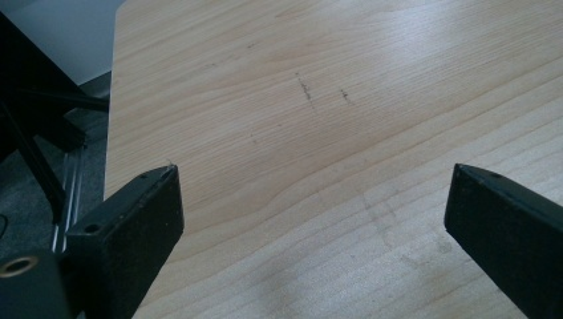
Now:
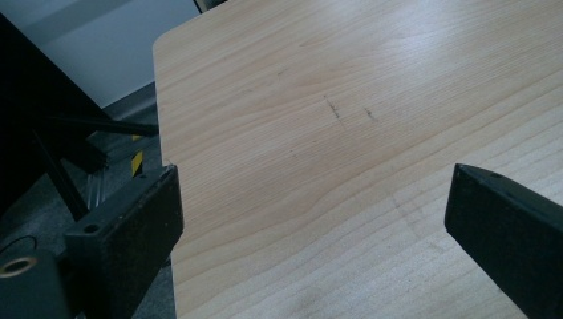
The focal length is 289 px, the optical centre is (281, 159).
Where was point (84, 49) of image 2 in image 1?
[61, 19]
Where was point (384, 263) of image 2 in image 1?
[345, 277]
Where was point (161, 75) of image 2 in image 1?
[120, 44]
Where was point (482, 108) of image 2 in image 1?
[476, 94]
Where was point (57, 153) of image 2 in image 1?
[30, 129]
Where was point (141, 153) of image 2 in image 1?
hidden
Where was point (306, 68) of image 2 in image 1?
[279, 41]
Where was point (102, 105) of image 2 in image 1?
[81, 81]
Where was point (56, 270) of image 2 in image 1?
on the gripper
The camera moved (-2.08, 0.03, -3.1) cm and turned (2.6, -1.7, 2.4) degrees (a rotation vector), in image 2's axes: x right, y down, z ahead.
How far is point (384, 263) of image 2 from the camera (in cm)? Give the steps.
In image 1: (345, 277)
Lens distortion: small
Corrected for the turn = (345, 277) rotated by (-2.6, 1.7, -2.4) degrees = (361, 290)
Shift in y = 290 − 263 = 27 px
Pixels from centre = 290 − 159 = 131 px
Depth = (focal length × move down − pixels from centre × move ahead) / shift = (289 × 0.03 − 131 × (-3.1)) / 27 = (8.67 − (-406.1)) / 27 = 414.77 / 27 = 15.4 cm
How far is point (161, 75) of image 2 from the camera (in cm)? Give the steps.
In image 1: (120, 44)
Lens distortion: small
Corrected for the turn = (120, 44) rotated by (-2.6, 1.7, -2.4) degrees = (129, 67)
Shift in x = 129 − 161 = -32 px
Pixels from centre = 129 − 281 = -152 px
Depth = (focal length × move right − pixels from centre × move ahead) / shift = (289 × (-2.08) − (-152) × (-3.1)) / (-32) = (-601.12 − 471.2) / (-32) = -1072.32 / (-32) = 33.5 cm
